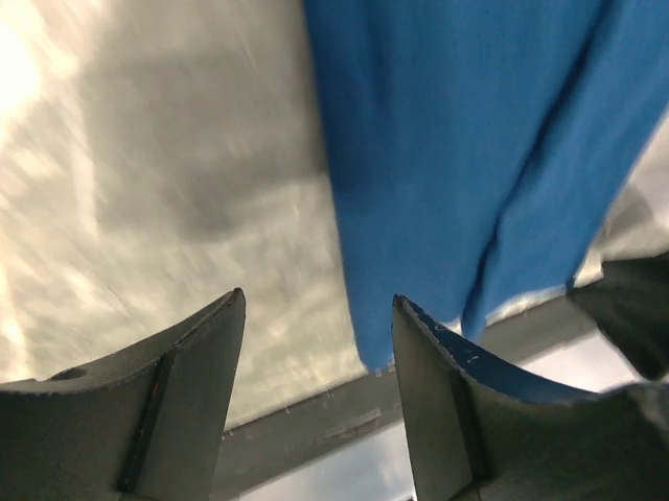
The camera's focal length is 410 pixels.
> Can you tell how much farther the camera is from the surface at (475,209) than from the surface at (111,377)? Roughly is fine.
14 centimetres.
> How much is the distance from the surface at (207,191) to the surface at (475,209)? Roughly is fine.
13 centimetres.
> What's the spatial distance between the surface at (409,248) and the surface at (111,377)? Roughly is fine.
16 centimetres.
> Could you estimate how far the surface at (363,127) is from the camera? Roughly is fine.
15 centimetres.
> what depth is the surface at (463,312) at
Roughly is fine.
28 centimetres.
> I want to know how far the surface at (28,100) is from the camera. Roughly is fine.
11 centimetres.
